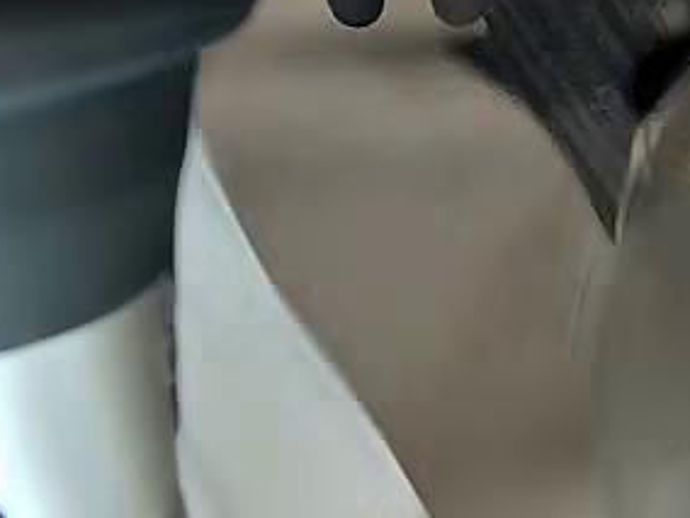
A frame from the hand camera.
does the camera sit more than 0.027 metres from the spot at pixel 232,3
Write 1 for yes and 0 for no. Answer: 1
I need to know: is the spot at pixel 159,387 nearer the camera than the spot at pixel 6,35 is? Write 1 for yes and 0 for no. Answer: 0
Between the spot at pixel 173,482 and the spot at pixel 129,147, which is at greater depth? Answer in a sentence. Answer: I think the spot at pixel 173,482.
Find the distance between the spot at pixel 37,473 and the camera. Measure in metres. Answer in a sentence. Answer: It's roughly 0.07 metres from the lens.
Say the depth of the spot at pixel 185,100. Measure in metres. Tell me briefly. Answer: Roughly 0.07 metres from the viewpoint.
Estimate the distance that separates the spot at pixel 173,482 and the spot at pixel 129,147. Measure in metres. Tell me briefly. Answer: approx 0.04 metres
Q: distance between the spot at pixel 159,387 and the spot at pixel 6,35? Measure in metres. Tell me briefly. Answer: Roughly 0.04 metres in a straight line.
